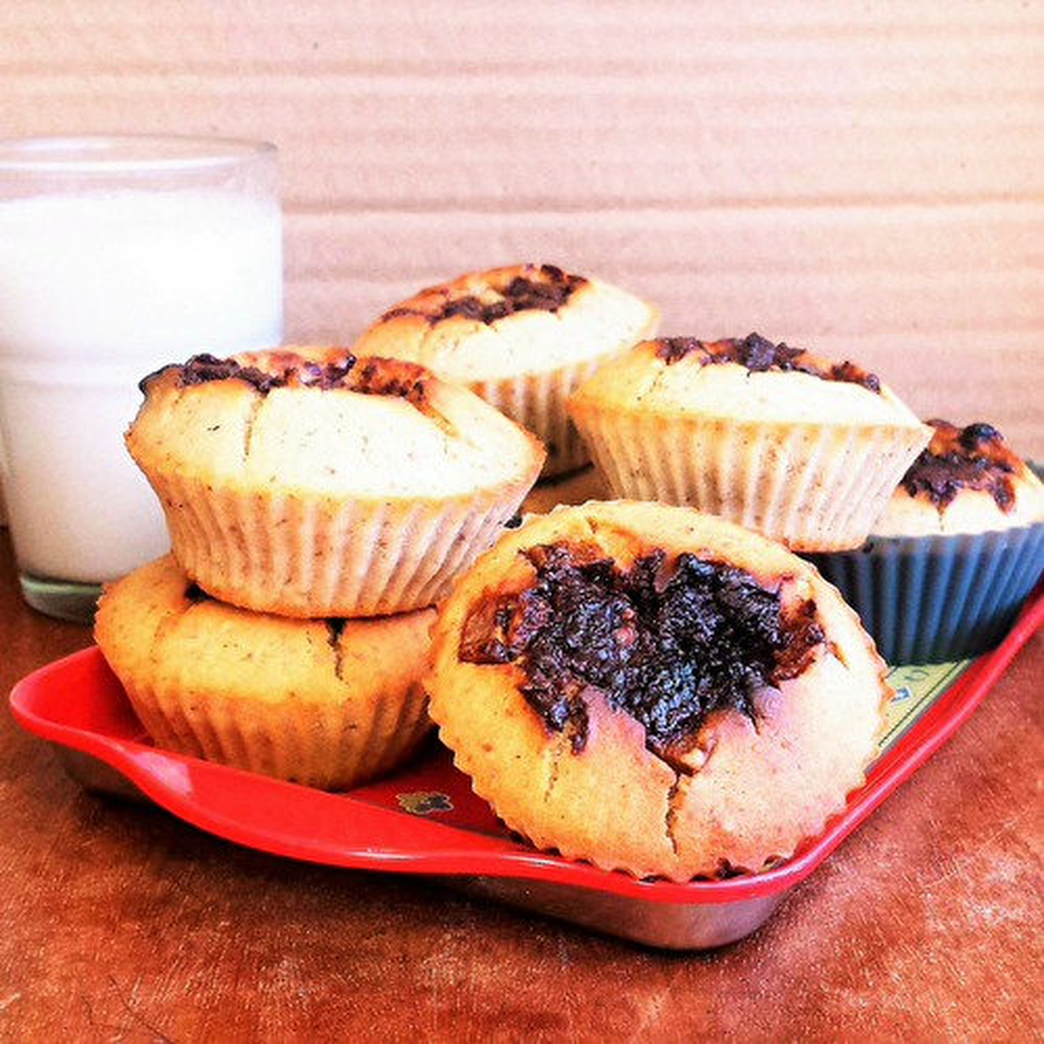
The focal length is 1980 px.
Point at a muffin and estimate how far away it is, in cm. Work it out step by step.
Pixel: (654, 690)
Edges: (433, 635), (875, 744)
Apparent size = sqrt((875 - 433)**2 + (744 - 635)**2) = 455 px
Physical size ~ 7.3 cm
Distance from the camera = focal length * physical size / apparent size = 1980 * 7.3 / 455 = 31.8 cm
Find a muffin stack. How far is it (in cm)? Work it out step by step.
Pixel: (305, 556)
Edges: (209, 756), (393, 360)
Apparent size = sqrt((393 - 209)**2 + (756 - 360)**2) = 437 px
Physical size ~ 7.7 cm
Distance from the camera = focal length * physical size / apparent size = 1980 * 7.7 / 437 = 34.9 cm
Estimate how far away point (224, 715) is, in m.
0.35
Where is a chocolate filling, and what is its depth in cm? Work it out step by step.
Pixel: (639, 639)
Edges: (464, 635), (819, 644)
Apparent size = sqrt((819 - 464)**2 + (644 - 635)**2) = 355 px
Physical size ~ 5.8 cm
Distance from the camera = focal length * physical size / apparent size = 1980 * 5.8 / 355 = 32.3 cm
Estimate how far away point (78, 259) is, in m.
0.41
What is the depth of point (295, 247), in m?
0.48
